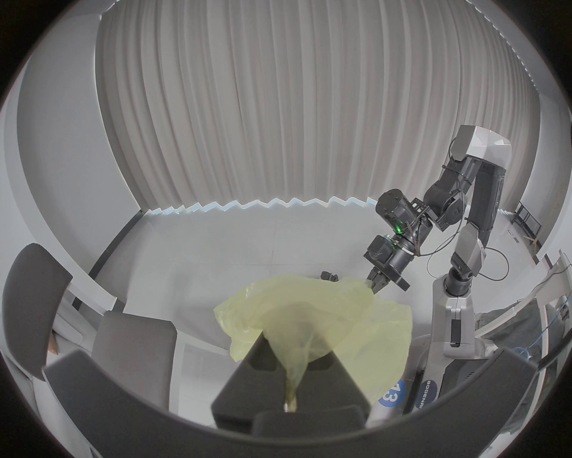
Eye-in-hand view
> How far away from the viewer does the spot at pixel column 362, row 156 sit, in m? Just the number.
1.132
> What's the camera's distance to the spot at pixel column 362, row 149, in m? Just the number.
1.100
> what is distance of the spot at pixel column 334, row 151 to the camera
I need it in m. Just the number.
1.133
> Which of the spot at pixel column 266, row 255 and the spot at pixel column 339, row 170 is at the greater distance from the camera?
spot at pixel column 339, row 170
